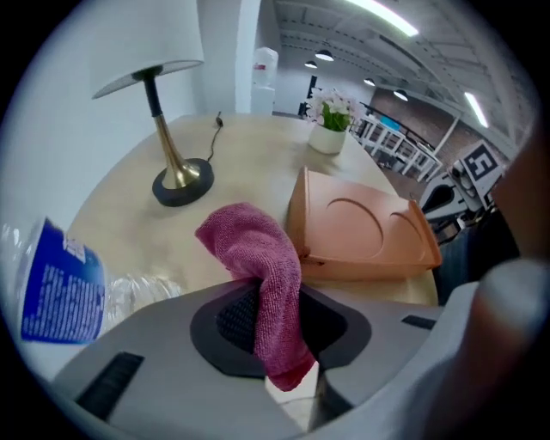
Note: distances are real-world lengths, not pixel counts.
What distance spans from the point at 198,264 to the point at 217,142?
14.62 inches

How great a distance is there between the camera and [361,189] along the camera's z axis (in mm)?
183

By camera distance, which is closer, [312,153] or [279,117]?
[312,153]

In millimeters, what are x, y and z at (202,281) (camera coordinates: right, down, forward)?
(-96, 84, 147)

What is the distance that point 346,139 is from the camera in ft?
1.749

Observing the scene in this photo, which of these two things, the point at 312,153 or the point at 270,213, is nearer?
the point at 270,213

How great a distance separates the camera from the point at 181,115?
0.552 metres

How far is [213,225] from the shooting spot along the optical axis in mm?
101

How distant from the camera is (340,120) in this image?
293 mm

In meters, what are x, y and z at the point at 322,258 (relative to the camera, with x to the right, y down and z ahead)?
(0.043, 0.038, 0.112)

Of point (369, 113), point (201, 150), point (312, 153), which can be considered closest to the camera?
point (201, 150)

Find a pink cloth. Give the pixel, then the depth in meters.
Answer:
(263, 267), 0.084 meters

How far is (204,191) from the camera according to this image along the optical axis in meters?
0.228

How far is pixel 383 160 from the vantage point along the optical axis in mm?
2281

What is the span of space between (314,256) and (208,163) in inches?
10.89

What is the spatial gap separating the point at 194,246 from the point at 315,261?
16.8cm

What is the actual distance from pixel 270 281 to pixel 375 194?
0.212 m

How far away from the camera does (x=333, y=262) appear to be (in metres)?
0.115
